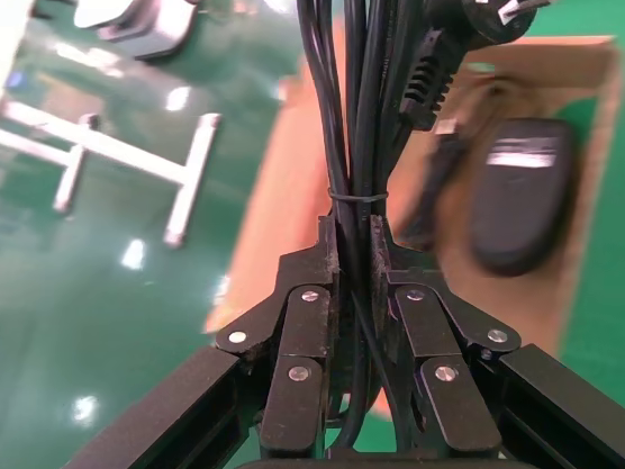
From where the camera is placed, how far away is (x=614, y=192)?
0.29 metres

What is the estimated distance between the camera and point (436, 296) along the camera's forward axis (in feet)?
0.40

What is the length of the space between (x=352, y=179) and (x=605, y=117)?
0.731 ft

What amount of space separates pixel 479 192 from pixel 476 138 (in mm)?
49

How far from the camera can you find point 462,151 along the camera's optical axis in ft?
1.17

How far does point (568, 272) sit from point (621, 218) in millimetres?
44

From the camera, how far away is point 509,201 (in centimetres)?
31.1

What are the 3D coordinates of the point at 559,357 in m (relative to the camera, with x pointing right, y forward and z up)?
(0.150, 0.292, -0.074)

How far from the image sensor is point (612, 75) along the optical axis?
0.28 metres

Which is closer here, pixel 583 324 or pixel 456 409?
pixel 456 409

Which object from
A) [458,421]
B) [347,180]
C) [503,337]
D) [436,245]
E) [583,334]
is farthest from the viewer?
[436,245]

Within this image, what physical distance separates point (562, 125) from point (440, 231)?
107 mm

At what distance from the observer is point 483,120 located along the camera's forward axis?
35.1cm

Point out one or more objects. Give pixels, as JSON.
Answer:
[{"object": "power cord", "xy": [353, 78]}]

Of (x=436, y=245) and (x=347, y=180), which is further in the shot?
(x=436, y=245)

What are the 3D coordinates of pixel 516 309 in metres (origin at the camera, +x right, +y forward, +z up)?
(0.131, 0.311, -0.048)

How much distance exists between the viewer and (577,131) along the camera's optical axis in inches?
12.22

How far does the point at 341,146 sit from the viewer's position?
0.498ft
